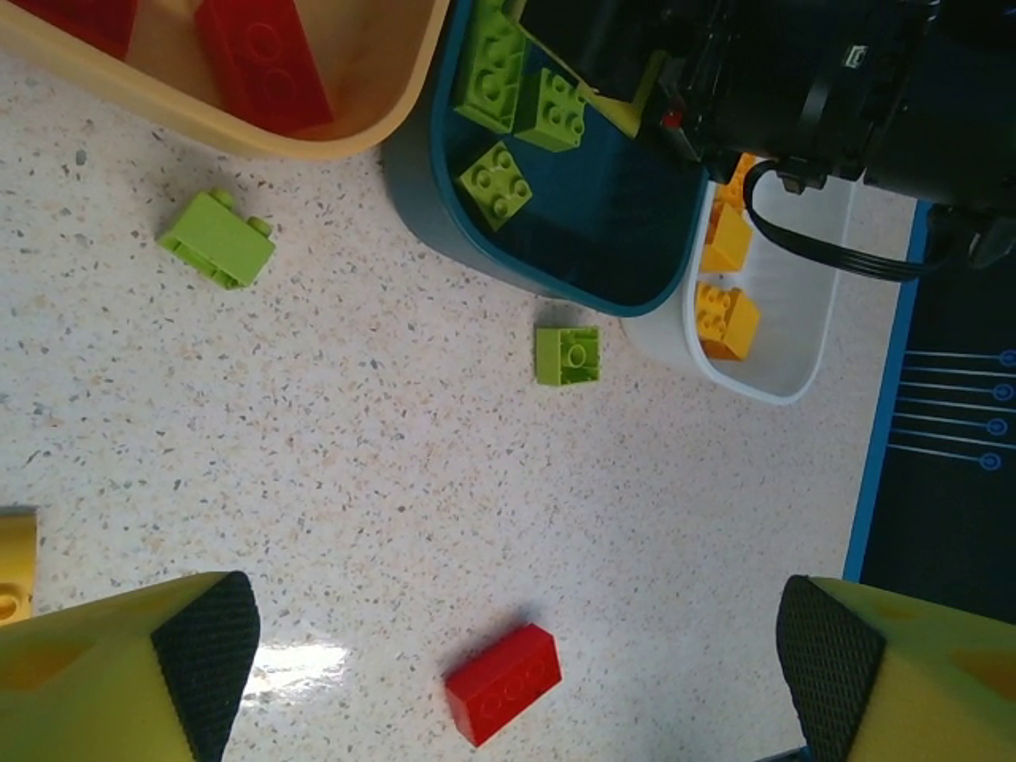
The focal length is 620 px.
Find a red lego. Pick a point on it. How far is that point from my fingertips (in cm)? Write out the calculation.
Where the fingertips would meet: pixel (516, 607), depth ≈ 9.3 cm
Red lego: pixel (516, 670), depth ≈ 33.8 cm
Ahead = object depth - fingertip depth = 33.8 - 9.3 = 24.5 cm
Right of the fingertips ≈ 0.4 cm
Down from the fingertips ≈ 12.5 cm
Straight-line distance = √(ahead² + right² + down²) = √(24.5² + 0.4² + 12.5²) = 27.5 cm
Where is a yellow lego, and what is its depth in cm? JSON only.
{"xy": [724, 313], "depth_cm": 40.0}
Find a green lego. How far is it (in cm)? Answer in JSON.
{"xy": [227, 246], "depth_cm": 21.9}
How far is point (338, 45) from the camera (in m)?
0.263
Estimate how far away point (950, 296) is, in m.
0.690
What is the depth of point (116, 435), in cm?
23.0
